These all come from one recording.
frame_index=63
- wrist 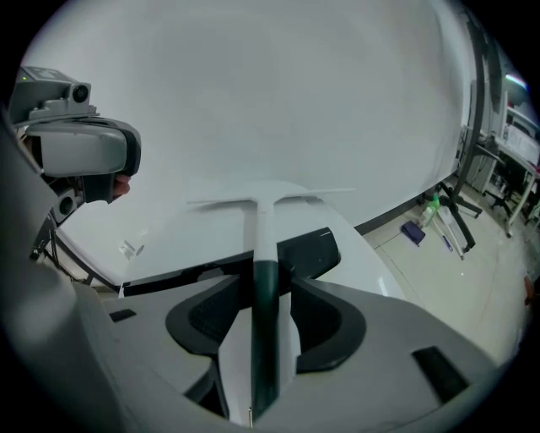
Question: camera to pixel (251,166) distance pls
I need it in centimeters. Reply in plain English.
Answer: 33.0cm.

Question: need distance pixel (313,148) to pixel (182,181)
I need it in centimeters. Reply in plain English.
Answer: I'd say 38.5cm.

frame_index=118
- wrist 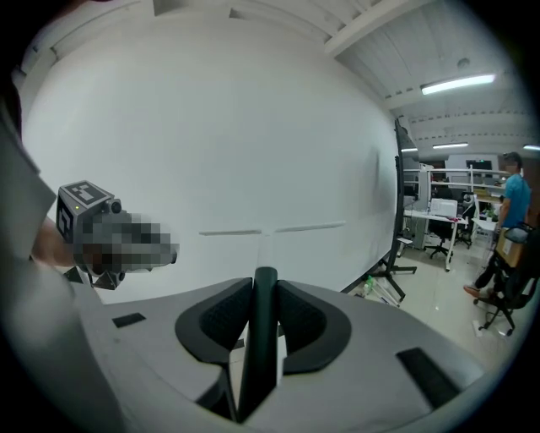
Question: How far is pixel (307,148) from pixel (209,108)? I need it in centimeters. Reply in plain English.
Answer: That's roughly 60.6cm.

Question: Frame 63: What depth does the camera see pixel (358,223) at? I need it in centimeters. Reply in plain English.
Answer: Its depth is about 58.6cm.

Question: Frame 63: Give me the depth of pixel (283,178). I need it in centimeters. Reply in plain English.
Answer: 37.1cm, roughly.

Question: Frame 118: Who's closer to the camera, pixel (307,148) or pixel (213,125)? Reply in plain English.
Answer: Going with pixel (213,125).

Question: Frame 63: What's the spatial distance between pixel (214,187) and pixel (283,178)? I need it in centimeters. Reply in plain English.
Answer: Best guess: 20.3cm.

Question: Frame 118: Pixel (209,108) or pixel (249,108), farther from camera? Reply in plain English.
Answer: pixel (249,108)

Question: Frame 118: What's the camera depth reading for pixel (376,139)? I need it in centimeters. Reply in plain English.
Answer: Roughly 115.4cm.

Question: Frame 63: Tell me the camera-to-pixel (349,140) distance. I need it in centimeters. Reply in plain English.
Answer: Roughly 33.0cm from the viewpoint.

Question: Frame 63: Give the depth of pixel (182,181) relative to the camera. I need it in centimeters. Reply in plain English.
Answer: That's 30.7cm.

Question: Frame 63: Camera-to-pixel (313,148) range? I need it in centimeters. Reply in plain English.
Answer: 33.0cm from the camera.

